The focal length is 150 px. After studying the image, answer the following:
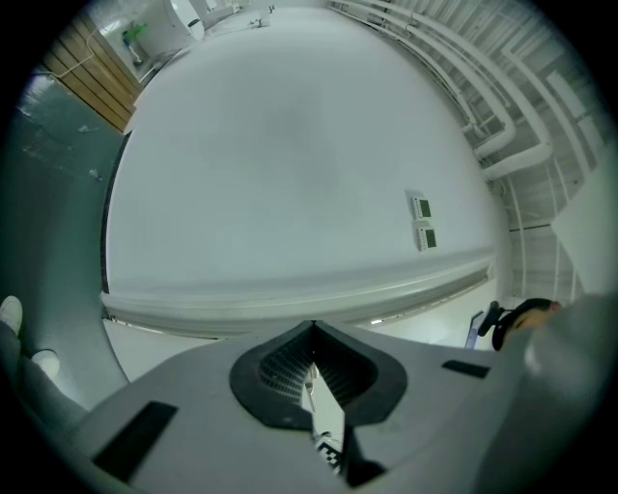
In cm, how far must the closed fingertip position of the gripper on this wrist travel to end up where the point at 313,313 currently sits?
31.2

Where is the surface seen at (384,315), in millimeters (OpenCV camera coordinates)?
(227, 216, 399)

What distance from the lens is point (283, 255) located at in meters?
0.412

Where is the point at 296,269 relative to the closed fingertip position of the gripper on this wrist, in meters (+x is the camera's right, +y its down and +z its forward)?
(-0.050, 0.013, 0.302)

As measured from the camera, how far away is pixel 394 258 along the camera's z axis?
451 millimetres

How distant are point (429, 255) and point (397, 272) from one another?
0.173 metres

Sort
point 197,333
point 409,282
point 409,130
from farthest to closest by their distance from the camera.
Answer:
point 409,130 > point 409,282 > point 197,333

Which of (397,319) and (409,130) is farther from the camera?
(409,130)

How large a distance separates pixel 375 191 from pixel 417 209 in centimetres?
19.4

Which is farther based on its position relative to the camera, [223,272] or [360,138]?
[360,138]

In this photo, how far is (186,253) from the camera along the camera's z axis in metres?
0.378

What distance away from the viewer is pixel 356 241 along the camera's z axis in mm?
440

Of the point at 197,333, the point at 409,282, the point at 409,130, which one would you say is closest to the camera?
the point at 197,333

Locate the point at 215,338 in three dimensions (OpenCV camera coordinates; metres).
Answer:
(-0.284, 0.272, 0.343)

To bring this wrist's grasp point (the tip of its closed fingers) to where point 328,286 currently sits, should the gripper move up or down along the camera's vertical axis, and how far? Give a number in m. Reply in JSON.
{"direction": "down", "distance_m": 0.061}

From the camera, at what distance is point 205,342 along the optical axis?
32.9cm

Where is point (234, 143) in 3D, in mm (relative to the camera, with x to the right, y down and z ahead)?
(-279, -374, 421)

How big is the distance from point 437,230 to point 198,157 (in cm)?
97.1

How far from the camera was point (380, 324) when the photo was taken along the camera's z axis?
1.253 ft

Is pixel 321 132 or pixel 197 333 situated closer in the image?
pixel 197 333

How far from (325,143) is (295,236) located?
36.1 centimetres

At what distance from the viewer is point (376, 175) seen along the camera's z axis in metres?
0.470

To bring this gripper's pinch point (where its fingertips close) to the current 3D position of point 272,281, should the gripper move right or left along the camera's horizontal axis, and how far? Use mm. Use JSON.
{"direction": "left", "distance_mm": 119}

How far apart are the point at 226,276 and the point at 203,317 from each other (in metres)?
0.154

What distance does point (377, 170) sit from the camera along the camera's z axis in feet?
1.549

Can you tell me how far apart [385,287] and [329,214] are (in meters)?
0.289

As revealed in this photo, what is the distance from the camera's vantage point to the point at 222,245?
39.5 centimetres
